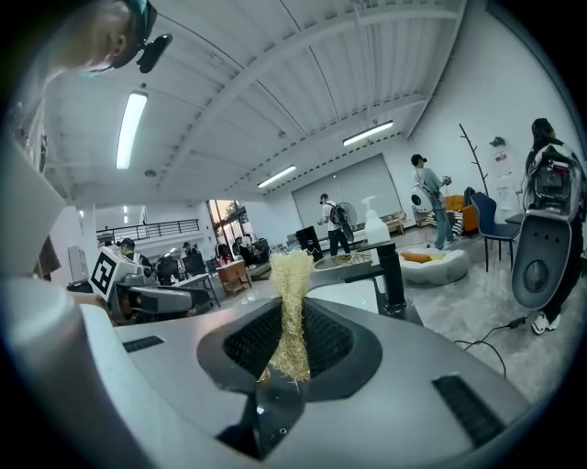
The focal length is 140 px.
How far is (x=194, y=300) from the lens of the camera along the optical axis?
0.157 metres

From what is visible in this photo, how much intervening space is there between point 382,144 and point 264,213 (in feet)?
15.873

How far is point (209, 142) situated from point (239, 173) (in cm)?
143.5

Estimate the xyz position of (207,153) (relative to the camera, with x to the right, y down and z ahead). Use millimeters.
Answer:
(-1655, -1524, 2234)

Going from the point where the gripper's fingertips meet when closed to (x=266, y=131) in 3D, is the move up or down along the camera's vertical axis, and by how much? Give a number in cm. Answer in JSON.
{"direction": "up", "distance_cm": 194.8}

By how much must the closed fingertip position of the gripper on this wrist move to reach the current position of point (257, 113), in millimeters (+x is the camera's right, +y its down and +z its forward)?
(-554, -1928, 1648)

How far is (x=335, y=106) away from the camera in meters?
1.981

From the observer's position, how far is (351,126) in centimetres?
244.7

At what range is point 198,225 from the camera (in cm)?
441.2

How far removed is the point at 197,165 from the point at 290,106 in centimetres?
216.5

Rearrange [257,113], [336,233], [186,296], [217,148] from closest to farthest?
[186,296], [257,113], [217,148], [336,233]

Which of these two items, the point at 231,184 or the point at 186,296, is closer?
the point at 186,296

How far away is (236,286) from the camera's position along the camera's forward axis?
139.63 inches

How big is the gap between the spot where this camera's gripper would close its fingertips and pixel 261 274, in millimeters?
4310

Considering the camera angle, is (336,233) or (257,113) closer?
(257,113)

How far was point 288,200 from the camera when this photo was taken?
5.223 meters

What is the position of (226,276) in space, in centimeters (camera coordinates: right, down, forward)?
(-169.0, 113.4, 322.0)

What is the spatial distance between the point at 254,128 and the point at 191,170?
1680 millimetres

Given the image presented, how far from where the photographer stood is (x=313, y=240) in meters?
4.166

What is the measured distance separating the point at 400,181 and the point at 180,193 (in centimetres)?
627.7

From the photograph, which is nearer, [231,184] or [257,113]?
[257,113]

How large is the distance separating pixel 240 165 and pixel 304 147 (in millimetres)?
1583

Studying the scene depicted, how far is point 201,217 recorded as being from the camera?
447.4 centimetres

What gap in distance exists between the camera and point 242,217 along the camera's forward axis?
472.1 cm

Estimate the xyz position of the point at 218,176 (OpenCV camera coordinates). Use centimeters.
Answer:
(-189.9, -142.0, 316.8)

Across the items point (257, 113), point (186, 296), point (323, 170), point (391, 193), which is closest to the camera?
point (186, 296)

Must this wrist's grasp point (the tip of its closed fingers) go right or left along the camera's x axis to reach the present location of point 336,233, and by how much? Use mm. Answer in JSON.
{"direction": "right", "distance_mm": 1003}
